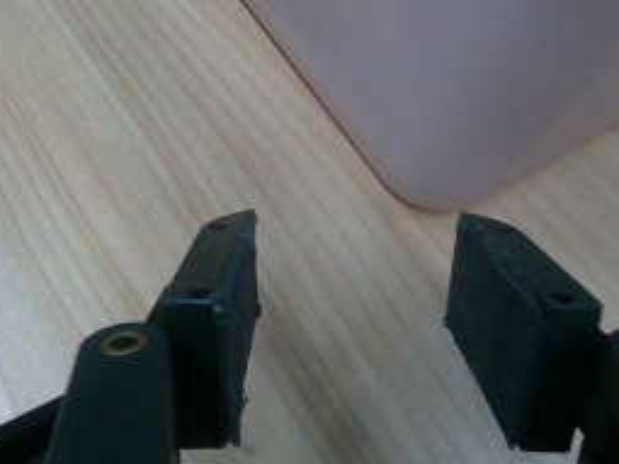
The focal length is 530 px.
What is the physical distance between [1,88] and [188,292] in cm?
13.6

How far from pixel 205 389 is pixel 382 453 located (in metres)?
0.08

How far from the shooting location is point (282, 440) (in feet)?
0.44

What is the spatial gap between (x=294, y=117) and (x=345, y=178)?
29mm

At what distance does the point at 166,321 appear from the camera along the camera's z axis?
0.245 feet

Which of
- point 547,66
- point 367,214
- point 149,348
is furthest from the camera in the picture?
point 367,214

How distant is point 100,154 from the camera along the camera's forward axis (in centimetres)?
16.3

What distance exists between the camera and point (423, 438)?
0.14 m

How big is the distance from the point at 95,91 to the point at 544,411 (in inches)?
6.33

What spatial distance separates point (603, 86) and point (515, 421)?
10.0 cm

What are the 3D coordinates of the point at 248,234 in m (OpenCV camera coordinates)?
(-0.011, 0.000, 0.098)

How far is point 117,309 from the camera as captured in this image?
14.2 centimetres

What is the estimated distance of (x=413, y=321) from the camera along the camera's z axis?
0.15 meters

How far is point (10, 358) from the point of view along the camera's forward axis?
13.2 cm

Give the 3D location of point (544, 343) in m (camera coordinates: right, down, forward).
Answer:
(0.032, 0.015, 0.073)

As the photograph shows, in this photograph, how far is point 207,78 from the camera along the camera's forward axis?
18.4cm

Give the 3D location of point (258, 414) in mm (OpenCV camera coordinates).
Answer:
(-13, 47, 136)

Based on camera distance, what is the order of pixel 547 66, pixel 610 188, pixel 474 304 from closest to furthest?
pixel 474 304 < pixel 547 66 < pixel 610 188

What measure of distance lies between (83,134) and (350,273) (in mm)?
95

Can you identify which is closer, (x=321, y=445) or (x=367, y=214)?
(x=321, y=445)

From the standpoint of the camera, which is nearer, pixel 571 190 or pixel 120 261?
pixel 120 261

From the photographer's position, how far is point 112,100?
17.3cm

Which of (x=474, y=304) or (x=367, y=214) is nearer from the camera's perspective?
(x=474, y=304)
